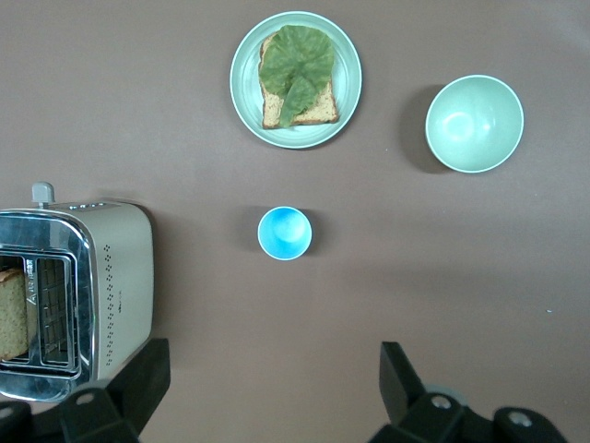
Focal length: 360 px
Trimming a strip off just one side edge, which side, right or left, would you crop to cut out the toaster seen at (85,254) but keep the blue cup seen at (283,228)?
=> left
To widen the gap between the toaster seen at (85,254) and the blue cup seen at (283,228) by moving only the blue cup seen at (283,228), should it be shoved right or left in the image?
=> right
